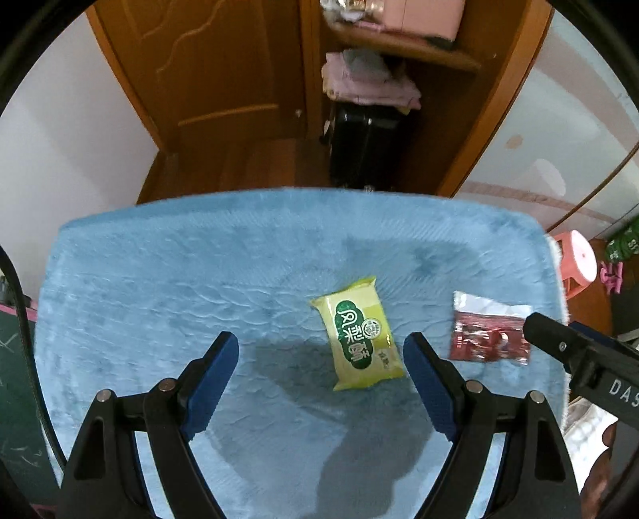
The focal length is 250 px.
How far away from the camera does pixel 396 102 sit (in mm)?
576

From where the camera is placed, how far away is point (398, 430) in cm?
13.4

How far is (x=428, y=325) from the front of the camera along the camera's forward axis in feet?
0.52

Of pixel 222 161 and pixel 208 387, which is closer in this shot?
pixel 208 387

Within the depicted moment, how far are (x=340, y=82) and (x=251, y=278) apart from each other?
2.255 feet

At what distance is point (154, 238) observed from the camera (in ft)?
0.61

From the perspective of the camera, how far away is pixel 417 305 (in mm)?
162

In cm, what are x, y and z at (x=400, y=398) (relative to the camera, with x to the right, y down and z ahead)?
(5.5, 8.5, 14.2)

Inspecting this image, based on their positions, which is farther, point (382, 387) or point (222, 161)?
point (222, 161)

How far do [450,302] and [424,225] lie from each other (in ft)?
0.21

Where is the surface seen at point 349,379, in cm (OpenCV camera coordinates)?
(2.1, 7.0, 14.6)

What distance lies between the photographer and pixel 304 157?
1.07 meters

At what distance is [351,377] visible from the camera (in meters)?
0.15

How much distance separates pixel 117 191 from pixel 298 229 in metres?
1.14

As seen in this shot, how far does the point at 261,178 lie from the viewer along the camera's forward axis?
1.03 m

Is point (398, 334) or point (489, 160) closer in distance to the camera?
point (398, 334)

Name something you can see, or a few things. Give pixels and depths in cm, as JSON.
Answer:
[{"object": "blue plush-covered counter", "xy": [160, 288], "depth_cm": 17.0}, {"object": "yellow-green plastic snack packet", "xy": [362, 333], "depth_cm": 15.0}]

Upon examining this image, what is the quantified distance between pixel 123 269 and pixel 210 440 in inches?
6.57
